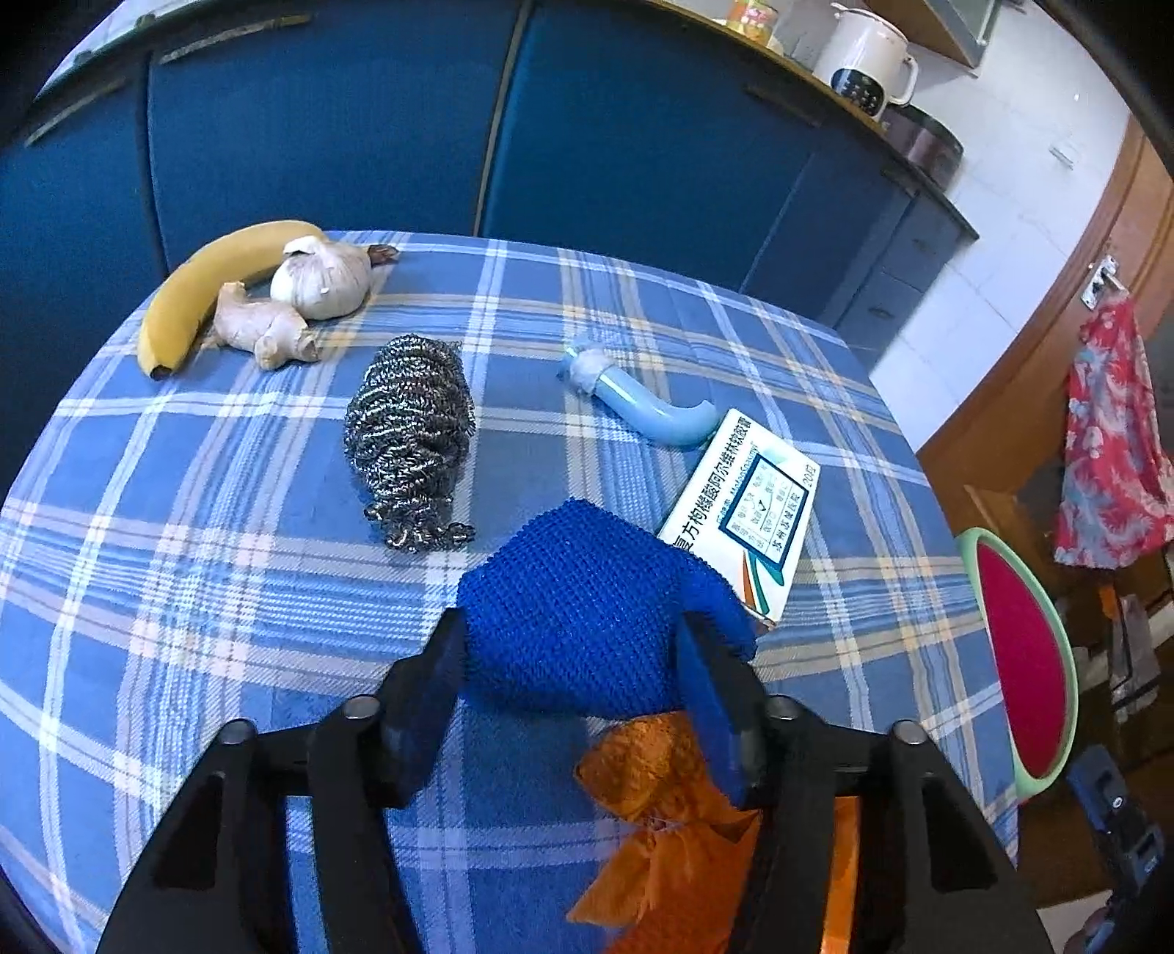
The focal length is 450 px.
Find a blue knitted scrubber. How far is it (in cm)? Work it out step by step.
Position in the image: (588, 617)
Endpoints: (523, 525), (656, 713)
Span in pixels = √((656 - 523)² + (713 - 525)²) = 230 px
Physical span ≈ 5.9 cm
Distance from the camera = focal length · physical span / span in pixels = 450 · 5.9 / 230 = 11.5 cm
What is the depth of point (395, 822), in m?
0.091
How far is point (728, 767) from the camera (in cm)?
6.8
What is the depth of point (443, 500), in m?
0.136
